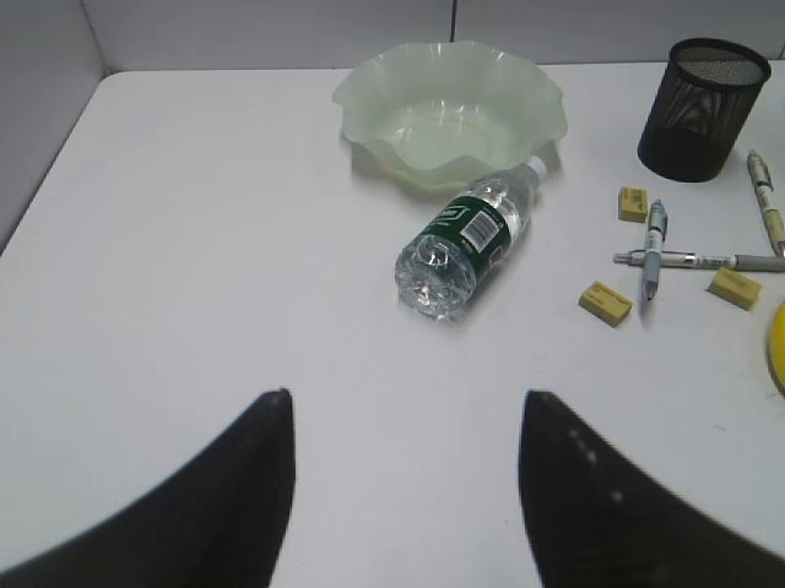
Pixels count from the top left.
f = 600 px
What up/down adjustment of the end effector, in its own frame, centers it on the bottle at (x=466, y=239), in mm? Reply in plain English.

Move the gripper 54 mm down.

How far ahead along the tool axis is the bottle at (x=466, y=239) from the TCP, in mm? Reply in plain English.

I'd say 302 mm.

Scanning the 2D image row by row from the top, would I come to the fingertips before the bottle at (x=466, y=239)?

No.

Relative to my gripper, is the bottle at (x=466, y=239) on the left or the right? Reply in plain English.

right

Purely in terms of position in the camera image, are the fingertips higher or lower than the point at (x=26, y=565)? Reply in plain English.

In the camera image, the fingertips appear higher than the point at (x=26, y=565).

